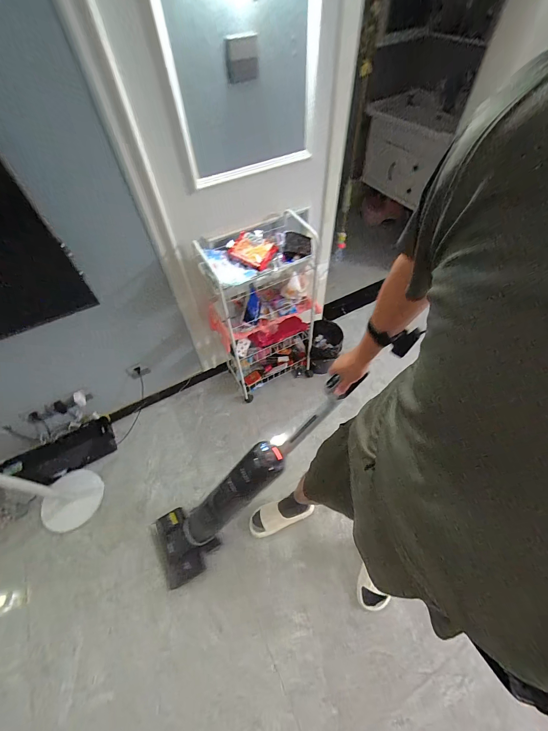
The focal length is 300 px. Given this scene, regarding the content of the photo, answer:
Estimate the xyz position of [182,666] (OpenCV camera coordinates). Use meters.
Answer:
(-0.352, 1.156, 1.152)

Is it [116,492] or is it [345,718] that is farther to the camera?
[116,492]

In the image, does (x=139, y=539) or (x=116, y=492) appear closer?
(x=139, y=539)

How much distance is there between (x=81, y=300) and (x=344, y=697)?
1746 mm

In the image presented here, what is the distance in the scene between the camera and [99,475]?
61.42 inches

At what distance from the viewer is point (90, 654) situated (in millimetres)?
1162

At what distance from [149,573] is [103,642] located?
0.26 m

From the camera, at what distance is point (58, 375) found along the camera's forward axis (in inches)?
53.71

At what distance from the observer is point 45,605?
1.20 metres

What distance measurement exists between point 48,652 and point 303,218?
6.558ft

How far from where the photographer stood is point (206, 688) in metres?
1.12

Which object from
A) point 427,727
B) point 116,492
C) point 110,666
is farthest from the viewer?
point 116,492

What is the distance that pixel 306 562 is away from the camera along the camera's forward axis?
51.93 inches

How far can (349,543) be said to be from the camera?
1335mm

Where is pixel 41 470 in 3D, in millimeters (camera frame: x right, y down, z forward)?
(-1138, 517, 1471)

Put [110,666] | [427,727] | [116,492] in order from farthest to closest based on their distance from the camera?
[116,492], [110,666], [427,727]

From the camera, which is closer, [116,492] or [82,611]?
[82,611]

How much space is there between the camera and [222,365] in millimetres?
1933

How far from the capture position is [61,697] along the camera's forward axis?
1.11 meters

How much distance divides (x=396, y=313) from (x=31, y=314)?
4.024ft

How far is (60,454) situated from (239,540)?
99.9 cm

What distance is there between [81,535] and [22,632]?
0.37 m

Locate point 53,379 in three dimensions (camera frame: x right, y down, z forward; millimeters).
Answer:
(-1007, 64, 1368)
